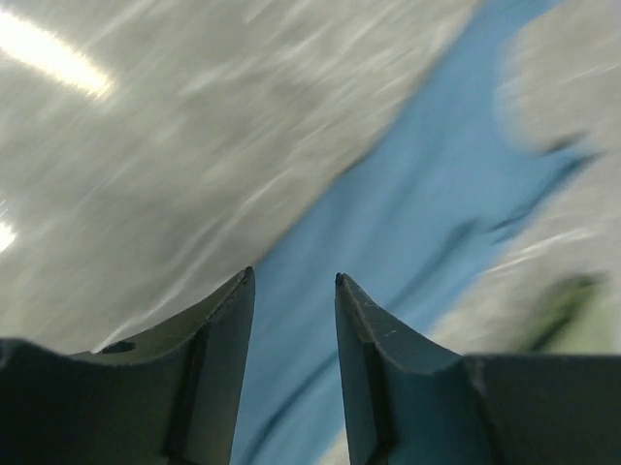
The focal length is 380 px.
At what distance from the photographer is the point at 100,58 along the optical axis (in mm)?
203

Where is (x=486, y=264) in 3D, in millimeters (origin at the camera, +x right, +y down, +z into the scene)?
(206, 35, 438)

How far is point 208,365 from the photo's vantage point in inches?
3.26

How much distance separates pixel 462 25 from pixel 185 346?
367mm

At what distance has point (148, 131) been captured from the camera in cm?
22.3

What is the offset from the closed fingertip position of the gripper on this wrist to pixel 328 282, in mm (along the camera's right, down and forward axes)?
(22, 22, 171)

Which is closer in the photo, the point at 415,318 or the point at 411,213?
the point at 411,213

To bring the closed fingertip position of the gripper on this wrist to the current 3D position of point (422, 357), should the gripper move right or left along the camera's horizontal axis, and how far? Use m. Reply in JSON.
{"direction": "right", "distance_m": 0.027}

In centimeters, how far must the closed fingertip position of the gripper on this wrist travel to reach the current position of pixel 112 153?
14.1

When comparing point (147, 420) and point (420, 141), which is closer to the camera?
point (147, 420)

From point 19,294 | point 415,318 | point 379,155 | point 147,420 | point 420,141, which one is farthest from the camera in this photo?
point 415,318

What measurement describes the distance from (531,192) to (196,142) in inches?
15.73

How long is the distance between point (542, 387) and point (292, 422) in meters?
0.344

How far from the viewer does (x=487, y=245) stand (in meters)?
0.430

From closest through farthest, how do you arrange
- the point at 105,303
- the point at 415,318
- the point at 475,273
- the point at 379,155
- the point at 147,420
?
the point at 147,420, the point at 105,303, the point at 379,155, the point at 415,318, the point at 475,273

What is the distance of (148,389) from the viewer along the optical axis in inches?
2.13

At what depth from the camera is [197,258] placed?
0.257 meters

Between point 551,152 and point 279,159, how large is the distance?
366mm

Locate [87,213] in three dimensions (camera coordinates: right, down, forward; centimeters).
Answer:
(-12.7, -1.2, 21.7)

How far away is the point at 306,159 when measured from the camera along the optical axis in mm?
283

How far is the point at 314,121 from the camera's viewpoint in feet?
0.917

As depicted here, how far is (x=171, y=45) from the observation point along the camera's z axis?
21.9cm

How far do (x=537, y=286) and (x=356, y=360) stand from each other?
529mm

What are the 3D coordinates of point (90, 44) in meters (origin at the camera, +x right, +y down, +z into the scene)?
(-0.116, -0.101, 0.199)

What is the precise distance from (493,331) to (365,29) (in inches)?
15.42

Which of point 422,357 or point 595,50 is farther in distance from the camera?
point 595,50

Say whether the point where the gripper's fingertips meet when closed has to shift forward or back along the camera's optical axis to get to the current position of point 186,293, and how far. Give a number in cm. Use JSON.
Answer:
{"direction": "forward", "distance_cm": 10.9}
